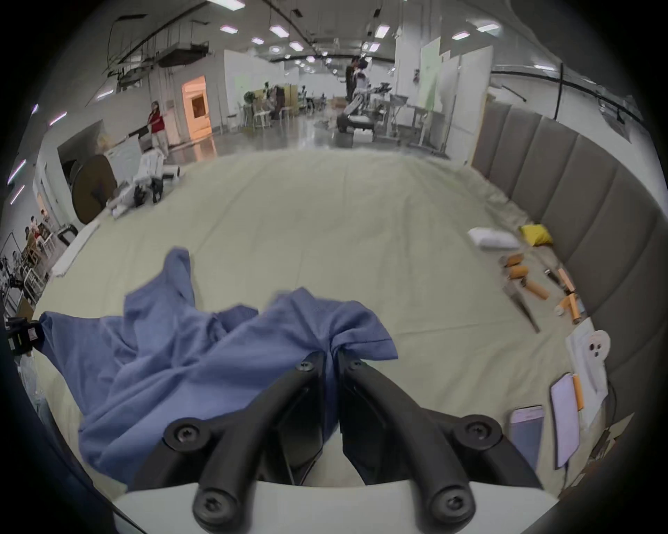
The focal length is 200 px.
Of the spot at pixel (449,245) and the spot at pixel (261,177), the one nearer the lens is the spot at pixel (449,245).
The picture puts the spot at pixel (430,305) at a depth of 24cm.
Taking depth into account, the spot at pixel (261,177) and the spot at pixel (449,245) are 53cm apart.
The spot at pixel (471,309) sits 24cm from the camera.
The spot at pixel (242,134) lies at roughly 385cm from the camera.
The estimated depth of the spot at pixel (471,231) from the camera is 34cm.
